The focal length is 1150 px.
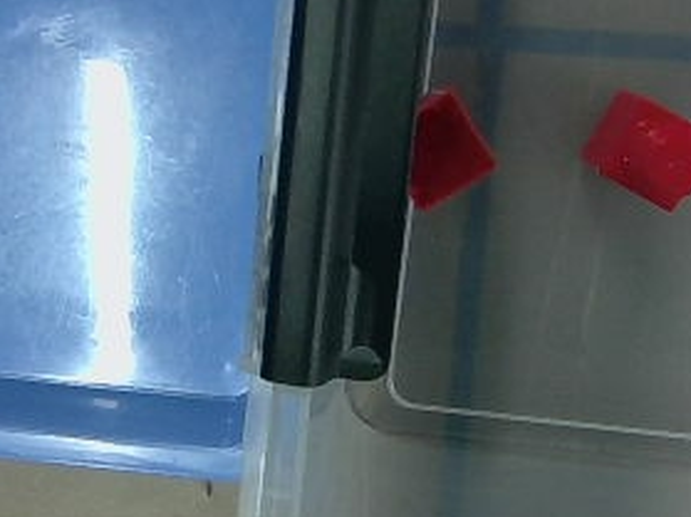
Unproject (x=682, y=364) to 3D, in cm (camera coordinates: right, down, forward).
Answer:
(13.5, 4.3, 46.5)

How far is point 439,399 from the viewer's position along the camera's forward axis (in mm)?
467

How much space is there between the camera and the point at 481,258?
1.495 feet

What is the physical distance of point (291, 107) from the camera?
10.82 inches

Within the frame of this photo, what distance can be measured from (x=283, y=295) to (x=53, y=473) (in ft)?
0.773

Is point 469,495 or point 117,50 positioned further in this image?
point 469,495

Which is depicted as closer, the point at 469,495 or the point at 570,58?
the point at 570,58

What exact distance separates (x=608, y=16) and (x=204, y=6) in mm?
154

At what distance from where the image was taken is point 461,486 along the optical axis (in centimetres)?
47.6

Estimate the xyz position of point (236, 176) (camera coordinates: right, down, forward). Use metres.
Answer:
(-0.043, -0.032, 0.451)

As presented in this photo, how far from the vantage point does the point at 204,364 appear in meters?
0.468

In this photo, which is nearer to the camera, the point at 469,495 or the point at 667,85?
the point at 667,85

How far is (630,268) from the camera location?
0.457 metres

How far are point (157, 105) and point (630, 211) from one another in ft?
0.622

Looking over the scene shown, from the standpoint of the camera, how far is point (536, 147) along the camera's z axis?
44.7 centimetres

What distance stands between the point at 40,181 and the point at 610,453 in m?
0.254

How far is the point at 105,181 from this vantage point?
451mm

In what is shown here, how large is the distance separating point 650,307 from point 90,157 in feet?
0.753

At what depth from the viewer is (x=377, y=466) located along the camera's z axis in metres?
0.473

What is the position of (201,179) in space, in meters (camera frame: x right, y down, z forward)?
(-0.057, -0.031, 0.451)

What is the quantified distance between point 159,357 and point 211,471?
0.051 m
